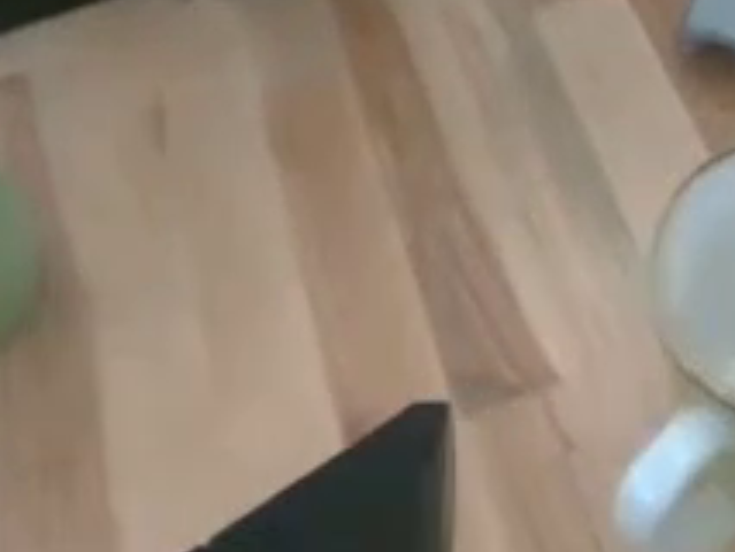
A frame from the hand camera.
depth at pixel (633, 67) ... 484 millimetres
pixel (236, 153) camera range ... 519 millimetres
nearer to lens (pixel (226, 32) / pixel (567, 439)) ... pixel (567, 439)
